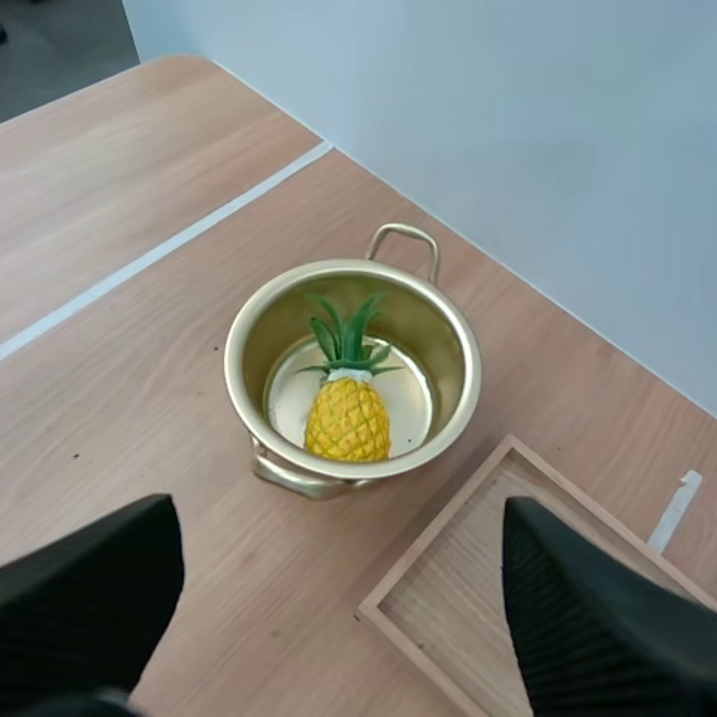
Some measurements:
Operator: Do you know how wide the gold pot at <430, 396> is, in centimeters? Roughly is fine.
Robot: 16
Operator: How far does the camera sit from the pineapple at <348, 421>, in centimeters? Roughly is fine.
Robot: 36
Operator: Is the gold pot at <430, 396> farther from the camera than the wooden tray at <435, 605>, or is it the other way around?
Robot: gold pot
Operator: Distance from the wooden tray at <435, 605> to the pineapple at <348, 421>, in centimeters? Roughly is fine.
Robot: 13
